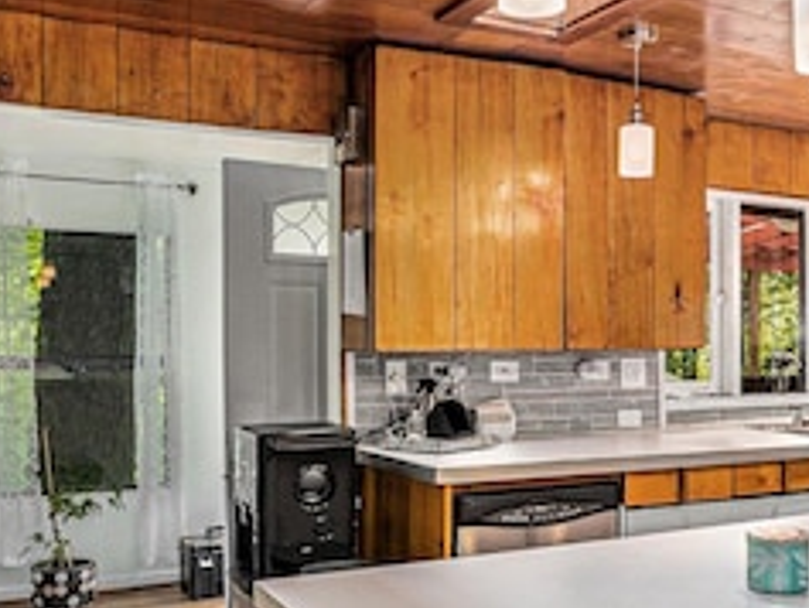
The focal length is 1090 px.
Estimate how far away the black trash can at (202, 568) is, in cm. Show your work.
Opposite edges: (207, 527), (208, 599)
Real size ≈ 35.7 cm
Size in pixels = √((208 - 207)² + (599 - 527)²) = 72 px
Distance = focal length × real size / size in pixels = 1090 × 35.7 / 72 = 540.5 cm
